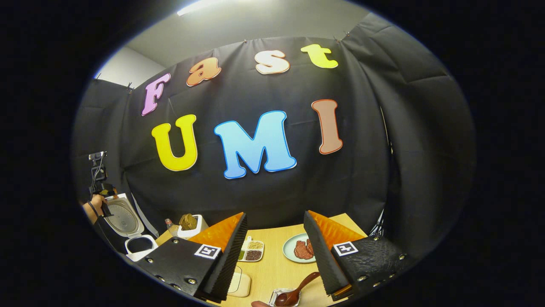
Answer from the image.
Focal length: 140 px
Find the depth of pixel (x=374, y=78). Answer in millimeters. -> 533
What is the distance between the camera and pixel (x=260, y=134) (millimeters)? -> 616
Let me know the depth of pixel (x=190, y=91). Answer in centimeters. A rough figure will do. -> 58
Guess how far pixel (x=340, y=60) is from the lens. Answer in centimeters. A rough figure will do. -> 62
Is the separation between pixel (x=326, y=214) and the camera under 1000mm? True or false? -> true
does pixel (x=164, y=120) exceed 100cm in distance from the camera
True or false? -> false
